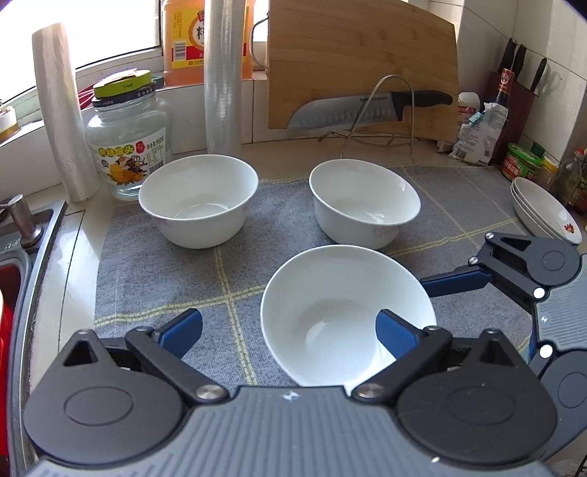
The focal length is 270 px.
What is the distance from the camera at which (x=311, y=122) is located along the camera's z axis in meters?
0.342

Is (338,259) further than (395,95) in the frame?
No

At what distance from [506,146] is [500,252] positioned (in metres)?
0.568

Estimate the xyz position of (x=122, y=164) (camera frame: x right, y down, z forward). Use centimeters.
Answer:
(-19.0, -9.2, 25.8)

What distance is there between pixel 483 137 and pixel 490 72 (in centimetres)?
23.7

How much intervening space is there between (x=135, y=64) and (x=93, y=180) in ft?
0.766

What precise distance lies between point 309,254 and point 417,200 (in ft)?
0.457

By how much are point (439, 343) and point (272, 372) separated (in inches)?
4.86

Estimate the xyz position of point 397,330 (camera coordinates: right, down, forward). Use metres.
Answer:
(0.047, 0.037, 0.111)

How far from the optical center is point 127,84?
0.701ft

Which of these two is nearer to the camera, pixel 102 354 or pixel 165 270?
pixel 102 354

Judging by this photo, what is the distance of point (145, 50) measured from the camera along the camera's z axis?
0.346m

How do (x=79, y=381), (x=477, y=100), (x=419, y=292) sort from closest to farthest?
1. (x=79, y=381)
2. (x=419, y=292)
3. (x=477, y=100)

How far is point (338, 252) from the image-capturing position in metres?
0.185

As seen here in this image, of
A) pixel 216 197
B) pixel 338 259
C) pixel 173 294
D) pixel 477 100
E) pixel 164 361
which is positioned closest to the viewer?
pixel 164 361

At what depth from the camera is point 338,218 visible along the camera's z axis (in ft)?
0.736

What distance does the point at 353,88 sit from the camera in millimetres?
337

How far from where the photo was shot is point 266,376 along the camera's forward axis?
171 mm

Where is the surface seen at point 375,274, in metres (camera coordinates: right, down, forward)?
(0.059, 0.020, 0.185)

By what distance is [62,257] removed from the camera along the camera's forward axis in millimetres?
223

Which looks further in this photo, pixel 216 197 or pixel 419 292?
pixel 216 197

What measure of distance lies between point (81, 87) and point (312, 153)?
438 mm

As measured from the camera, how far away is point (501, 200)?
1.280 ft
